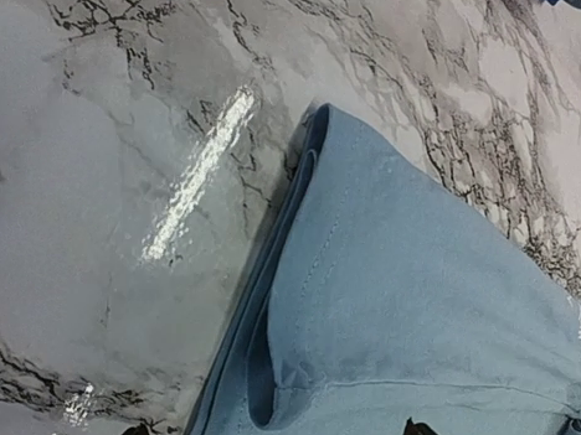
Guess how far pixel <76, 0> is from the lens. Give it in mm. 105 millimetres, roughly.
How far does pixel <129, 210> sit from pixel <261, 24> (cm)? It comes to 7.7 centimetres.
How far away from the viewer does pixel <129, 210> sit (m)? Maybe 0.120 metres.
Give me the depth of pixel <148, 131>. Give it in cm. 12.1 centimetres, roughly.
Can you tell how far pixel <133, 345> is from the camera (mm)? The camera is 123 millimetres from pixel <133, 345>.
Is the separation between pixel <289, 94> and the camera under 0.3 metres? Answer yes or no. Yes.
